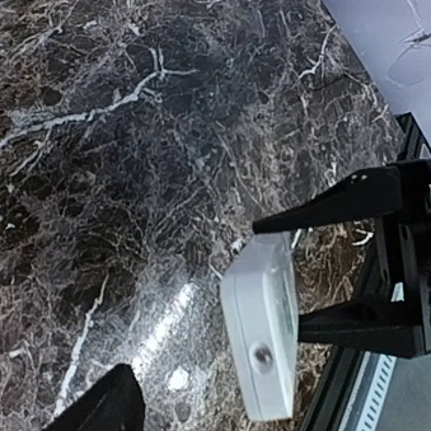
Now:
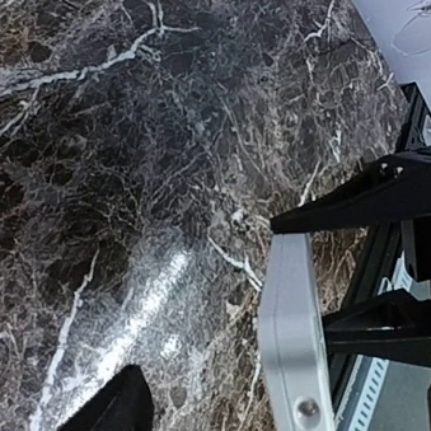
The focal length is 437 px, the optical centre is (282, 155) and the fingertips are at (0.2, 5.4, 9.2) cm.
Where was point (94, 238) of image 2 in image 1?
[104, 265]
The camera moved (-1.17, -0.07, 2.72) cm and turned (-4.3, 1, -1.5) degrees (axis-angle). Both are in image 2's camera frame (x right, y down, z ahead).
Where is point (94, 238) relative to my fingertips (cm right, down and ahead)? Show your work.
In image 1: (104, 265)
Lens distortion: too large to triangulate
Estimated depth ≈ 26.2 cm
Right of the camera ≈ -12.1 cm
Down from the camera ≈ 5.3 cm
Offset = (right, down, depth) - fingertips = (-12.1, 5.3, 26.2) - (0.2, 5.4, 9.2) = (-12.3, -0.1, 17.0) cm
If I closed now, would that point be between the fingertips? no
